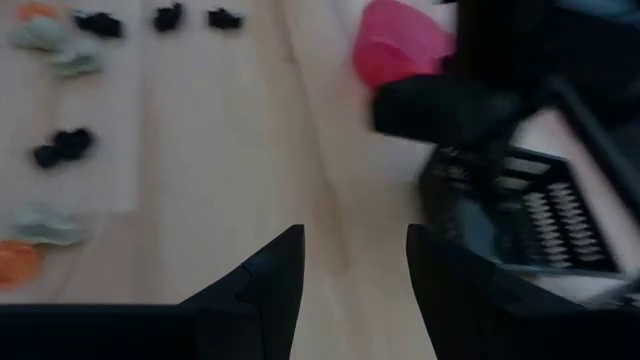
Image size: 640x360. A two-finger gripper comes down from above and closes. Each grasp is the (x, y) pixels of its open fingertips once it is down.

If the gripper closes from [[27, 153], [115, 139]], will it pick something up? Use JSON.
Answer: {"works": false, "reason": "slips"}

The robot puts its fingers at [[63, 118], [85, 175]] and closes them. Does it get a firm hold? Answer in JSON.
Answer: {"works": true}

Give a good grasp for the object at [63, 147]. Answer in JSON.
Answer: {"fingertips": [[54, 123], [79, 173]]}

